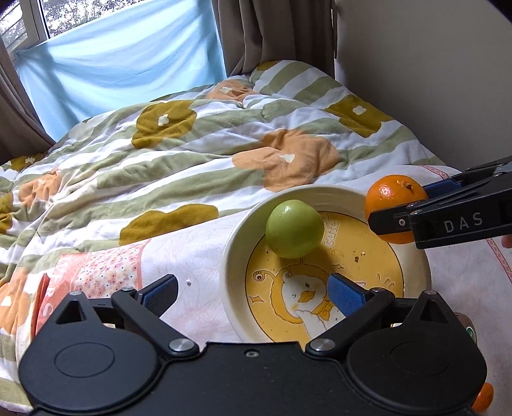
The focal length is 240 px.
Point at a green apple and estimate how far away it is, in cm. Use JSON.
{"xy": [294, 231], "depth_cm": 21.1}
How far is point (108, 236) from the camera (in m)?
0.544
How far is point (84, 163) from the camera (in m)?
0.720
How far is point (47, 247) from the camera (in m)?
0.552
